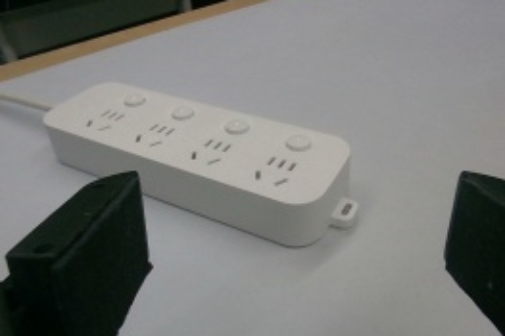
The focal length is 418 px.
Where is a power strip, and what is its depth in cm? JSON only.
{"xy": [204, 158], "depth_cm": 23.9}
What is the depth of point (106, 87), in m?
0.310
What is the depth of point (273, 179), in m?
0.224
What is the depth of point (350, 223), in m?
0.235
